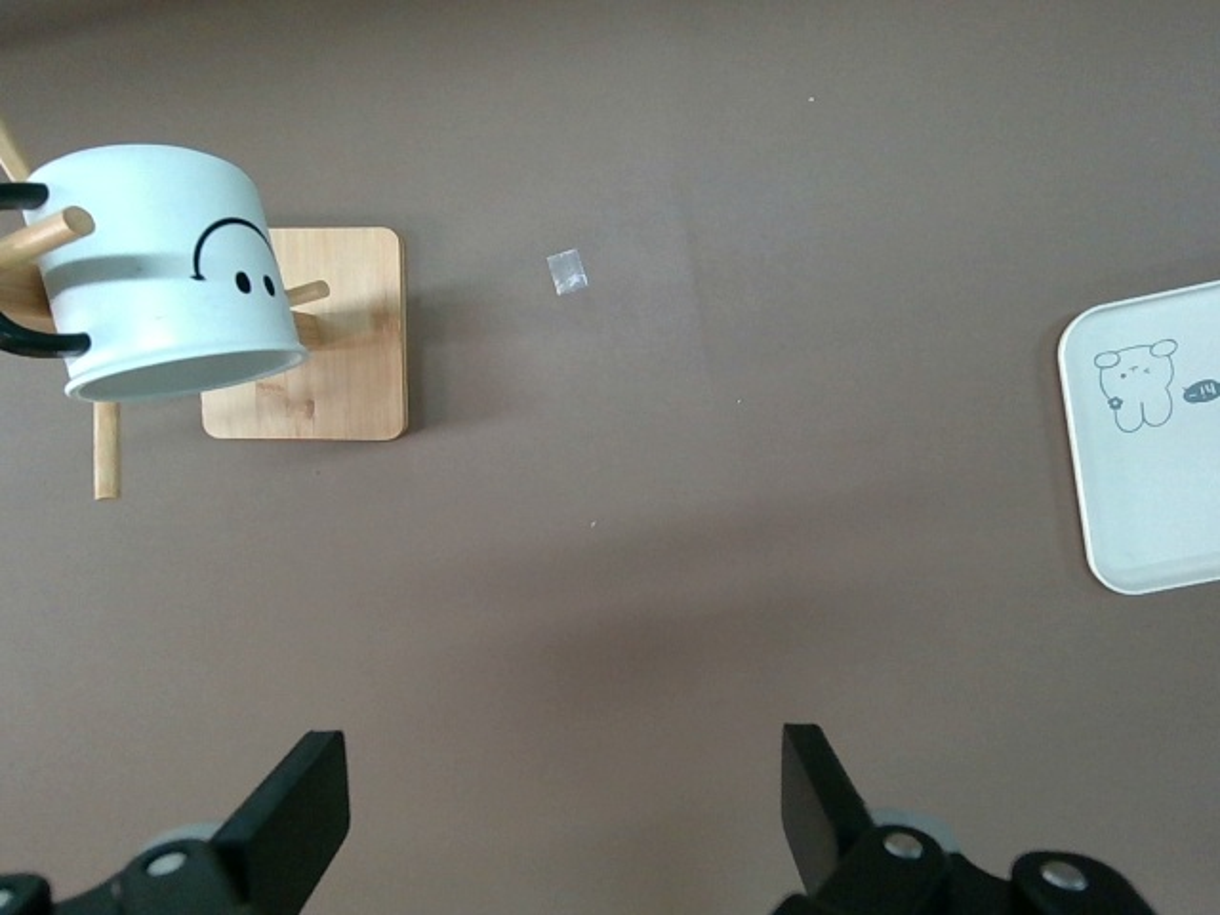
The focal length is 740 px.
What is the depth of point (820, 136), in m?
0.539
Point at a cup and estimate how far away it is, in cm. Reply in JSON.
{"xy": [162, 267], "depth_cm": 28.7}
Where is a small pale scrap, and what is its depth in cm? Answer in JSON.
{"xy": [567, 273], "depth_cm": 55.9}
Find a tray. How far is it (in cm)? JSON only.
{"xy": [1154, 439], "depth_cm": 54.6}
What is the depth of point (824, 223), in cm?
54.5
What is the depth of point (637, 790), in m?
0.599
